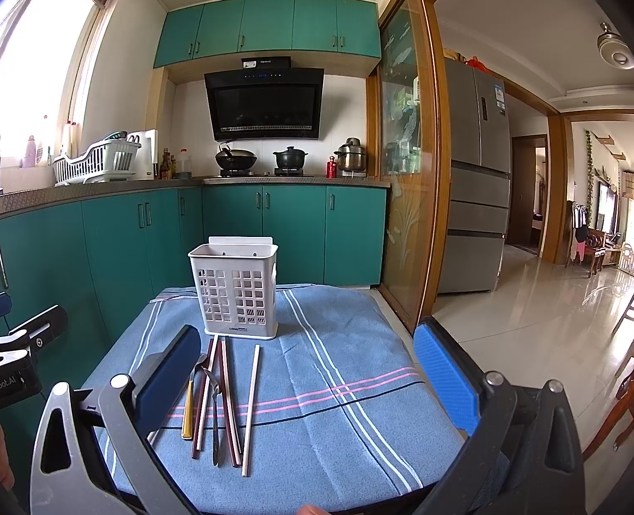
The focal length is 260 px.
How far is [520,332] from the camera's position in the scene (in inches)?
47.49

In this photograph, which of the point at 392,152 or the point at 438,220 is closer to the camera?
the point at 438,220

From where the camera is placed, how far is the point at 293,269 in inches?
69.27

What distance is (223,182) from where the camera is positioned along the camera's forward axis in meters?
1.534

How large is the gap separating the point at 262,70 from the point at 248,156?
2.205ft

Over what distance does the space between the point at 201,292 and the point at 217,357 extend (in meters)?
0.114

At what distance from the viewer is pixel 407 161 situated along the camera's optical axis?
54.66 inches

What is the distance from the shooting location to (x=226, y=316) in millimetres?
417

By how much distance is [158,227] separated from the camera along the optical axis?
1.010 m

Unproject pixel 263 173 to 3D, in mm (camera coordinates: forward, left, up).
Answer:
(2002, 438, 696)

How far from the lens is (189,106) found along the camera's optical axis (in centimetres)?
176.9

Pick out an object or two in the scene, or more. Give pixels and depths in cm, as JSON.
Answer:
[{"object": "white slotted utensil holder", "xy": [238, 291], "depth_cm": 39.9}, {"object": "white chopstick", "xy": [251, 403], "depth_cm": 28.2}, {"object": "blue striped cloth", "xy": [333, 399], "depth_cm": 30.1}]

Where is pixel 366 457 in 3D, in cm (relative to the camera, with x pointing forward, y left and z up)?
(20.9, -5.5, -21.5)

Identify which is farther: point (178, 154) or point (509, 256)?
point (509, 256)

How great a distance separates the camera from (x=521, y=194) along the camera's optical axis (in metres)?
3.371

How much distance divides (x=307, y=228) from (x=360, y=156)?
0.769m

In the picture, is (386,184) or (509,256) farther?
(509,256)

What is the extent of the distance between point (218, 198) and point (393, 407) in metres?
1.602
